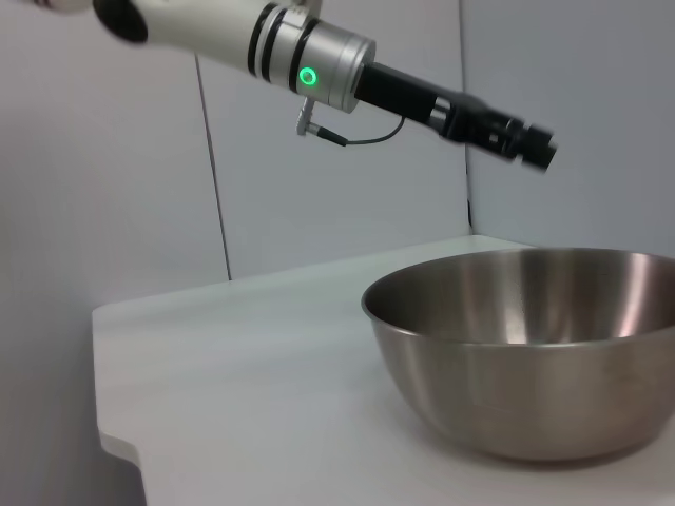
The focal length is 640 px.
The camera's distance to the spot at pixel (410,205) comes out to 0.999 meters.
The spot at pixel (539,480) has a depth from the camera of 0.359 meters.
From the viewpoint of this photo, the spot at pixel (43,215) is 0.798 meters away.
The camera's distance to the spot at pixel (73,72) is greater than its distance to the spot at pixel (487,385) by 0.441 meters.
When the spot at pixel (99,345) and the spot at pixel (152,255) are compared by distance to the camera, the closer is the spot at pixel (99,345).
The distance separating the spot at pixel (73,72) and the spot at pixel (99,345) is roughly 0.343 meters.
